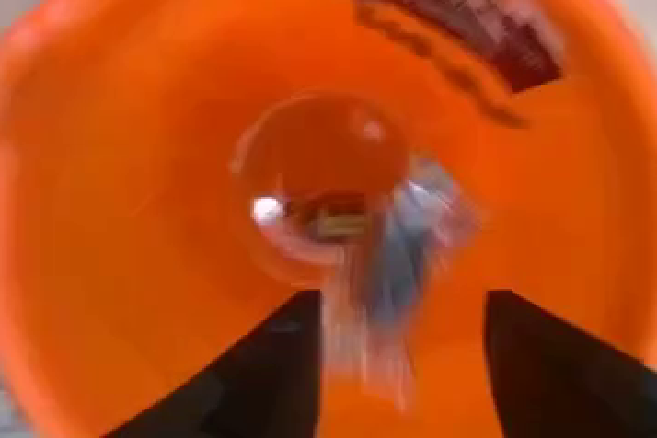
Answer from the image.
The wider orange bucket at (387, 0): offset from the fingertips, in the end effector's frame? 0.003 m to the left, 0.055 m up, 0.091 m forward.
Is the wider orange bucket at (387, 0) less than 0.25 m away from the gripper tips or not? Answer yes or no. Yes.
